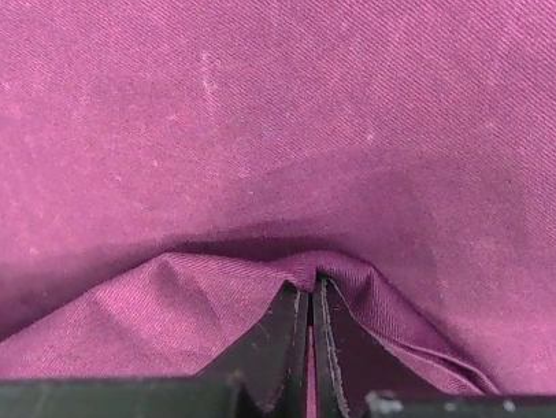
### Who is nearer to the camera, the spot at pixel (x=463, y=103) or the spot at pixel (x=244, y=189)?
spot at pixel (x=463, y=103)

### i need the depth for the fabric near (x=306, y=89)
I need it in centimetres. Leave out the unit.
11.9

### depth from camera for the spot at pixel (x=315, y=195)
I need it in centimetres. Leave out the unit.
13.2

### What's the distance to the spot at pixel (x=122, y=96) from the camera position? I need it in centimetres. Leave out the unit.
13.0

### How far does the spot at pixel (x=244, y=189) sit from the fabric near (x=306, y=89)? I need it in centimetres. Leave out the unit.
3.1

